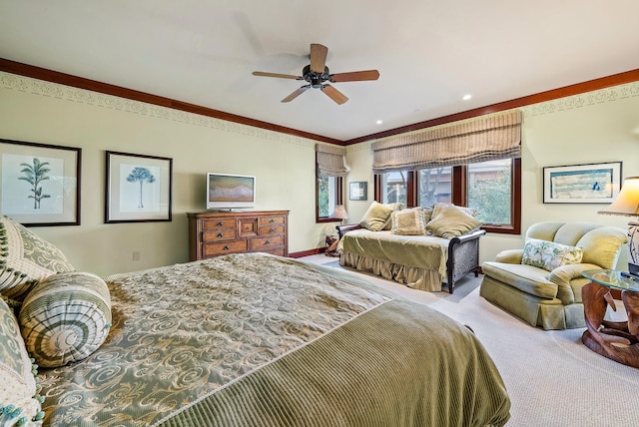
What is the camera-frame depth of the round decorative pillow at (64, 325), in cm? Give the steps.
Opposite edges: (63, 272), (63, 366)
Actual size across the view: about 28.2 cm
Apparent size = 366 - 272 = 94 px
Focal length: about 260 px
Distance = focal length * actual size / apparent size = 260 * 28.2 / 94 = 78.0 cm
